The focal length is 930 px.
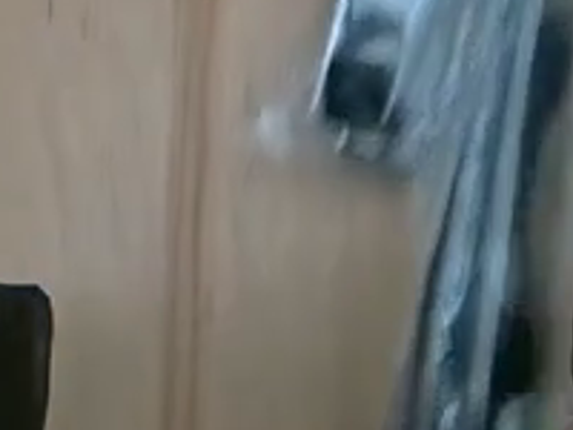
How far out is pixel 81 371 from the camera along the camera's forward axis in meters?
0.122

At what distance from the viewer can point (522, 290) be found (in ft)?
0.405

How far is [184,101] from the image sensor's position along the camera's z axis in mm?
128

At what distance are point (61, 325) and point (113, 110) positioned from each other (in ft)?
0.098

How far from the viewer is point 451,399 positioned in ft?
0.391

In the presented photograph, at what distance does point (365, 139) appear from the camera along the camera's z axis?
0.408 ft

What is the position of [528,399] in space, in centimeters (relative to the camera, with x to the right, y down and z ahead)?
(3.0, 2.3, 12.2)

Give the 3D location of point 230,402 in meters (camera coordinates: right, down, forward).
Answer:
(-0.007, 0.024, 0.122)

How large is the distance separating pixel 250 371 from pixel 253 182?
25mm

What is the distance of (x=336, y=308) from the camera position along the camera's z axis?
0.407 ft

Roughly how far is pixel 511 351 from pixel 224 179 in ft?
0.141

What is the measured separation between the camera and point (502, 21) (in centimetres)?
12.6

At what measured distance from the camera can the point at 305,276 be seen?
0.125 metres

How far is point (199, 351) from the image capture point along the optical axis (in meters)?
0.123

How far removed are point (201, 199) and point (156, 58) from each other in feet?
0.069

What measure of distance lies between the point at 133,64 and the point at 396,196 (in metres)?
0.041

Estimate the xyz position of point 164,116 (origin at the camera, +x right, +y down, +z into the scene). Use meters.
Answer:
(-0.017, -0.014, 0.127)

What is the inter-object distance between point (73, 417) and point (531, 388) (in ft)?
0.193
